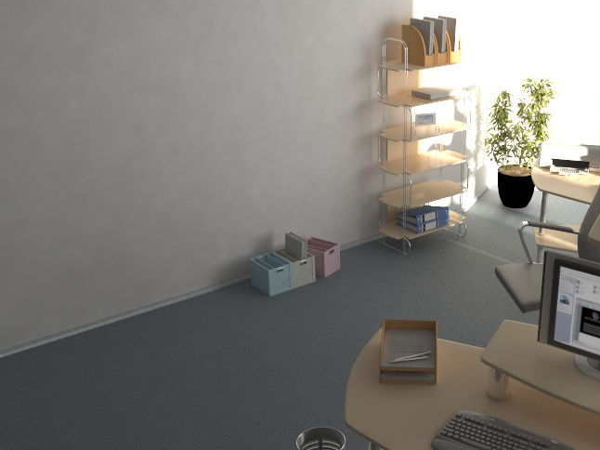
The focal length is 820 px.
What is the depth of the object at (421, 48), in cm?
581.1
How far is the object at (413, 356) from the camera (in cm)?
326.7
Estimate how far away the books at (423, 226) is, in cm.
635.6
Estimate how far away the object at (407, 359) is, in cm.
324.5
